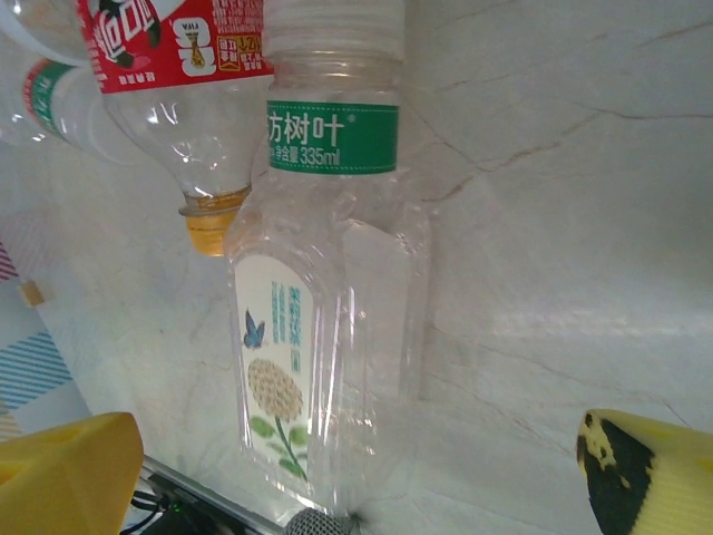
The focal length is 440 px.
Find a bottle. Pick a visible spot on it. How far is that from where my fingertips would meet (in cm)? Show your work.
Where the fingertips would meet: at (358, 434), depth: about 9.3 cm
Bottle: at (328, 242), depth: about 12.2 cm
Forward = object depth - fingertip depth = 12.2 - 9.3 = 2.9 cm
Right of the fingertips: about -0.8 cm
Down from the fingertips: about -4.2 cm
Straight-line distance = sqrt(forward^2 + right^2 + down^2) = sqrt(2.9^2 + (-0.8)^2 + (-4.2)^2) = 5.2 cm
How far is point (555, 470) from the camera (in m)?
0.161
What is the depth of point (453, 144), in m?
0.138
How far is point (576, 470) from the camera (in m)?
0.156
